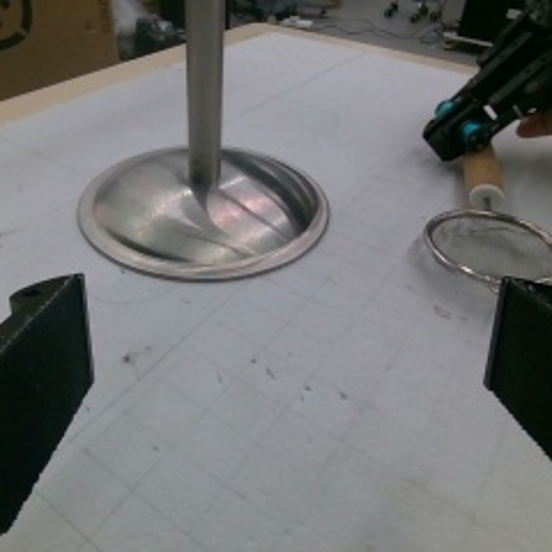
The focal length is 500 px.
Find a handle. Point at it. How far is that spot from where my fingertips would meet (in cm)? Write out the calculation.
Where the fingertips would meet: at (284, 304), depth ≈ 11.2 cm
Handle: at (481, 164), depth ≈ 32.1 cm
Ahead = object depth - fingertip depth = 32.1 - 11.2 = 20.9 cm
Right of the fingertips ≈ 14.8 cm
Down from the fingertips ≈ -7.8 cm
Distance = sqrt(ahead^2 + right^2 + down^2) = sqrt(20.9^2 + 14.8^2 + (-7.8)^2) = 26.8 cm
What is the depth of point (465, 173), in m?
0.33
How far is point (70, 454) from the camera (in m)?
0.17
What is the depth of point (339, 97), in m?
0.46
